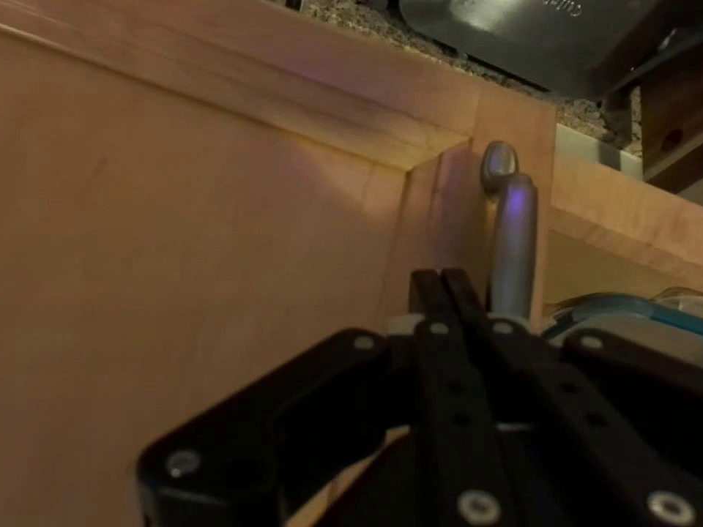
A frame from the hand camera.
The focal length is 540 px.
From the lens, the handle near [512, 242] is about 17 cm away.
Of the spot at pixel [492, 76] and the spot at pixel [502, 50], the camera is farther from the spot at pixel [492, 76].
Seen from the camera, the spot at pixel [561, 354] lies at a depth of 12 cm.
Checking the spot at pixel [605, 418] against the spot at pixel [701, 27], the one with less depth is the spot at pixel [605, 418].
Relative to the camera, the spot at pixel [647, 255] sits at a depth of 29 cm.
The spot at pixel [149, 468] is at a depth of 8 cm.
